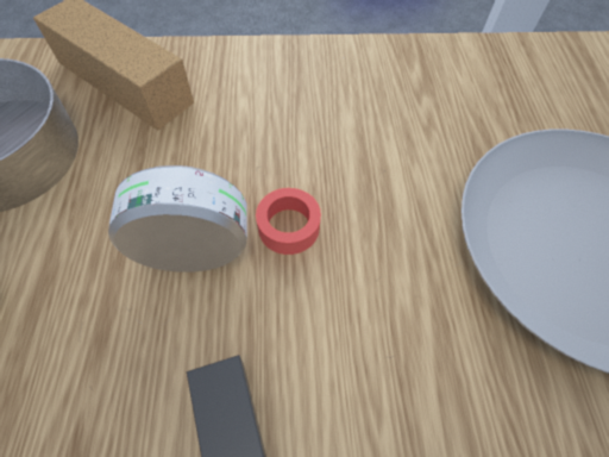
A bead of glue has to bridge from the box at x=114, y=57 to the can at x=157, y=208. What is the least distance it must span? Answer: 0.107 m.
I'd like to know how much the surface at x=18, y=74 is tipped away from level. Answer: 88 degrees.
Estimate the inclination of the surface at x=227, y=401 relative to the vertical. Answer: 90 degrees.
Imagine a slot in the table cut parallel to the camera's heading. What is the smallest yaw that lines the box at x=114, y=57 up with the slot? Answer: 54 degrees.
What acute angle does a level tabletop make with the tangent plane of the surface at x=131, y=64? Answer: 0 degrees.
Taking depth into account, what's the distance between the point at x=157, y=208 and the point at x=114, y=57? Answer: 0.190 m.
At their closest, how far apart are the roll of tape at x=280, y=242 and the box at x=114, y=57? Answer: 0.130 m.
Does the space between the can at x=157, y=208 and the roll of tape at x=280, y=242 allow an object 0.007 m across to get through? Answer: Yes.
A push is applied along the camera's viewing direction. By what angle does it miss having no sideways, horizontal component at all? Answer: 30 degrees.
